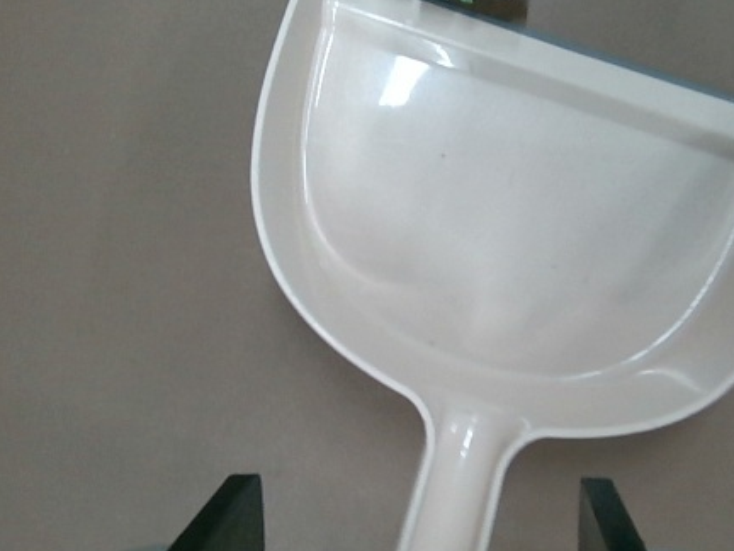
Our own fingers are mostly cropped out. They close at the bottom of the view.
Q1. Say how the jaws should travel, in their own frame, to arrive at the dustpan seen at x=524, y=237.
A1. Right 3.9cm; up 6.8cm; forward 14.0cm

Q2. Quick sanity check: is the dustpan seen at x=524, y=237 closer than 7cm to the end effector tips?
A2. No

